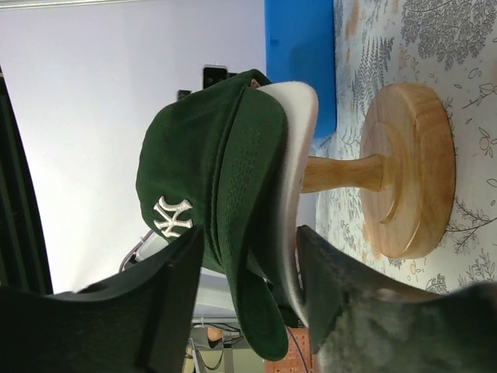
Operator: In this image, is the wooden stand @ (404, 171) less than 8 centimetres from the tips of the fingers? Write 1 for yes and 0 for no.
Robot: 0
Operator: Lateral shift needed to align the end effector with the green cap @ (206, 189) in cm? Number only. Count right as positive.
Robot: -2.5
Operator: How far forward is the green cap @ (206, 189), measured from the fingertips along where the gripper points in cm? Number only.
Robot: 3.1
